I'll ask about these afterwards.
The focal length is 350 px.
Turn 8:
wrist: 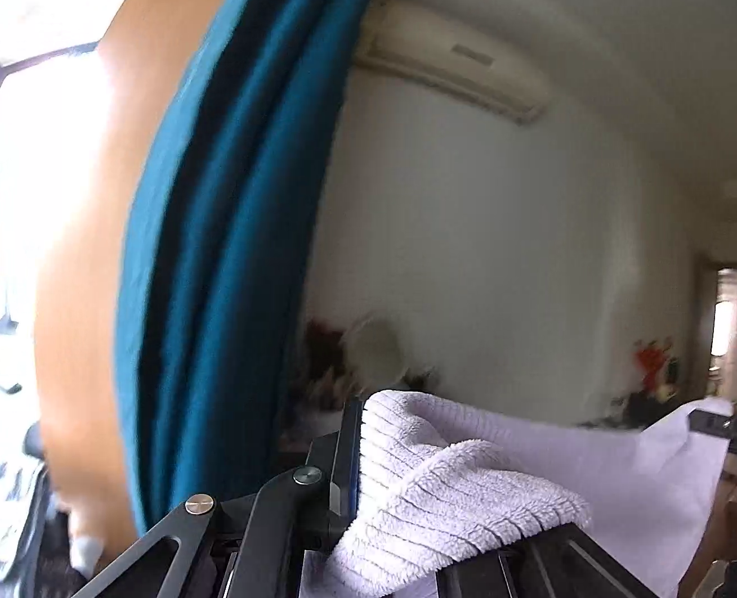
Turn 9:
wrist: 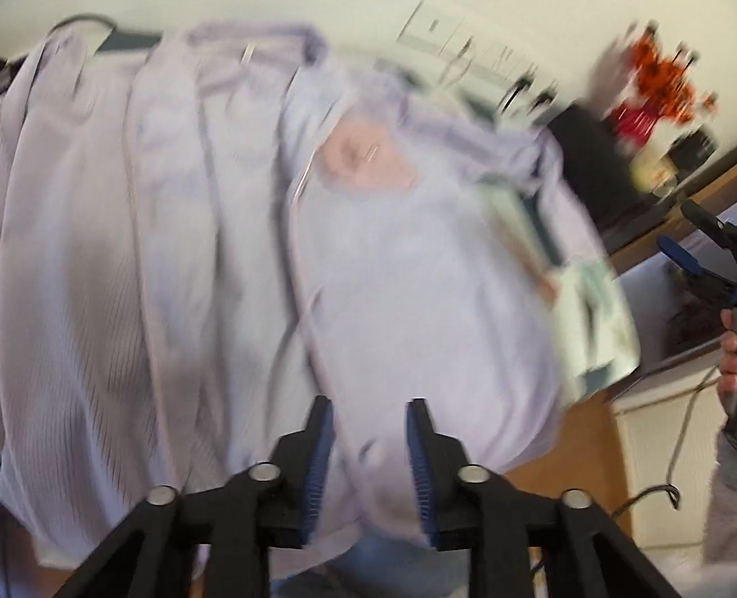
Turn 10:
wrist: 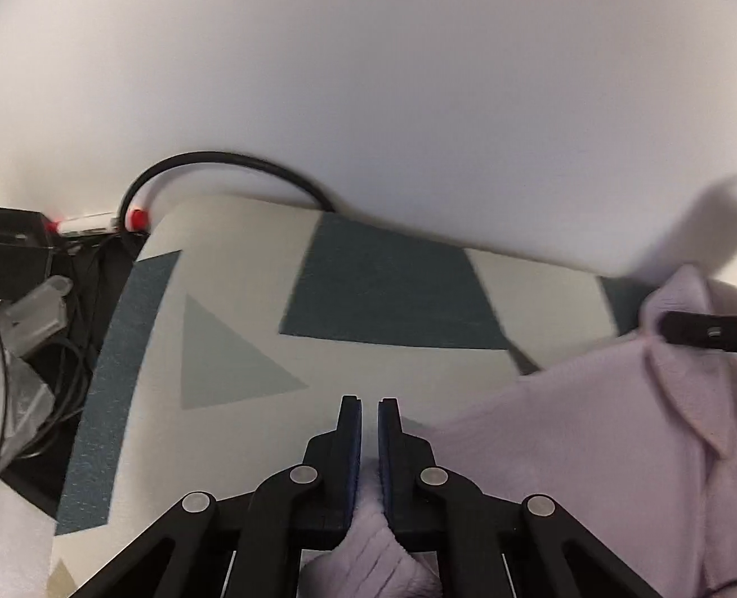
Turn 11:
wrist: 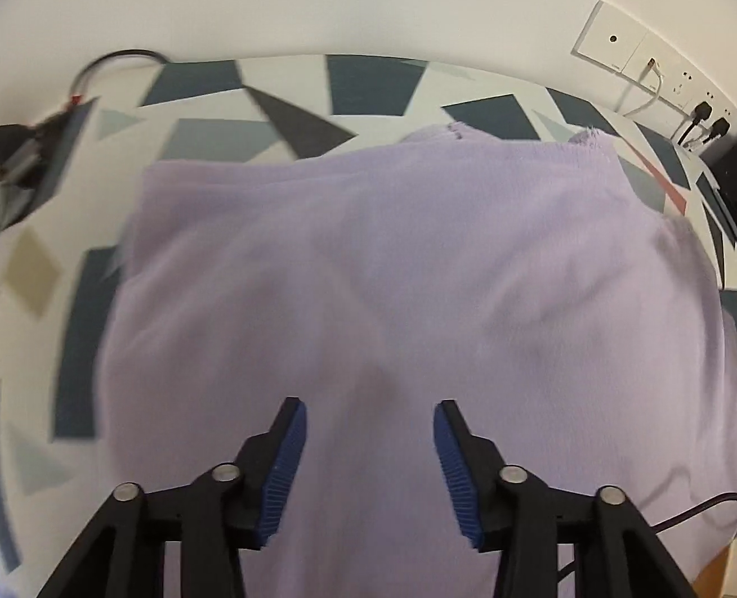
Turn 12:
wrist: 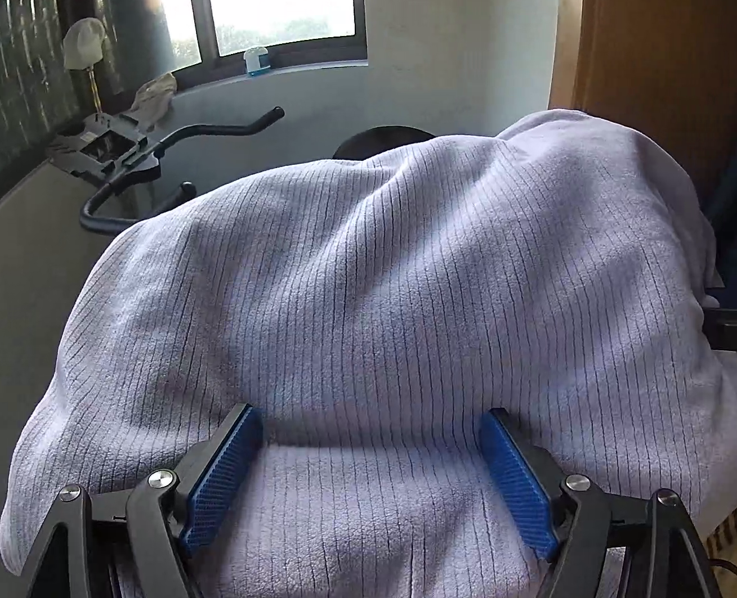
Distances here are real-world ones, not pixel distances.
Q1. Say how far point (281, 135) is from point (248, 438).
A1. Close to 0.879 meters.

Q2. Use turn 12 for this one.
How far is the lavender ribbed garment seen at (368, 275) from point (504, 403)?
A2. About 0.061 meters apart.

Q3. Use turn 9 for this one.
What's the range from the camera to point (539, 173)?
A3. It's about 0.505 meters away.

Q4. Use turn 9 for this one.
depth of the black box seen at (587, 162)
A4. The camera is 0.612 meters from the black box seen at (587, 162).

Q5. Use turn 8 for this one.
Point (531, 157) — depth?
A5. I'd estimate 1.182 meters.

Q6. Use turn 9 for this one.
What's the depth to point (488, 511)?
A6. It's roughly 0.062 meters from the lens.

